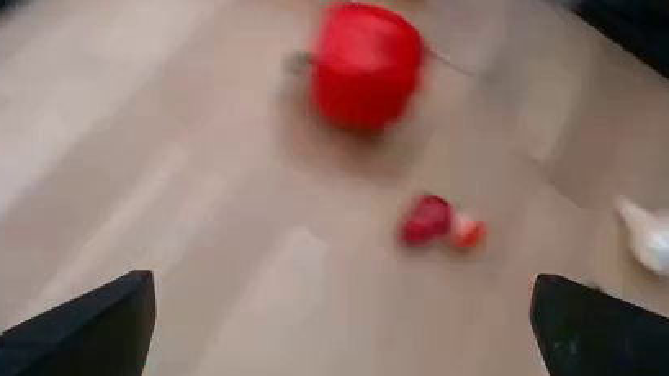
How far into the scene is point (17, 5), counting from the camera?
13.7 inches
How far away from the viewer does point (527, 17) sit?
19.8 inches
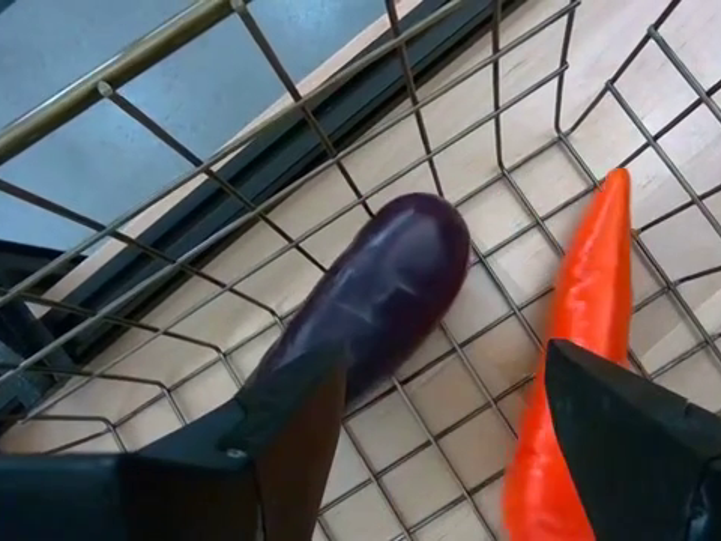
How far into the scene is point (589, 194), counting from the camera?
7.8 inches
How far away from the viewer does point (660, 480) sit?
2.3 inches
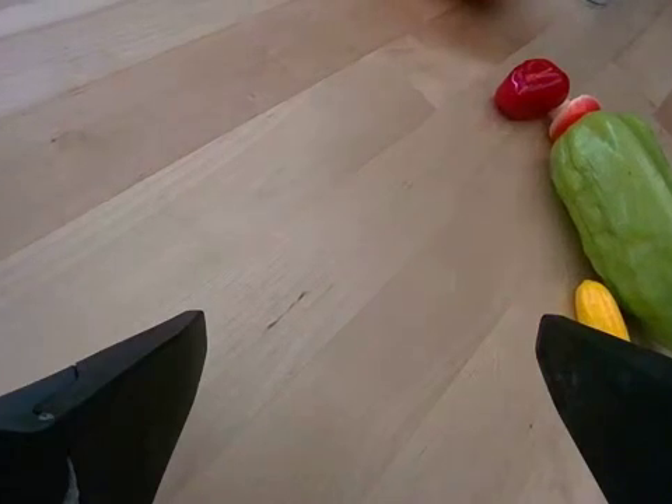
How far into the scene is point (270, 405), counting from the camera?
6.1 inches
How far away from the viewer does point (51, 160) sit?
6.3 inches
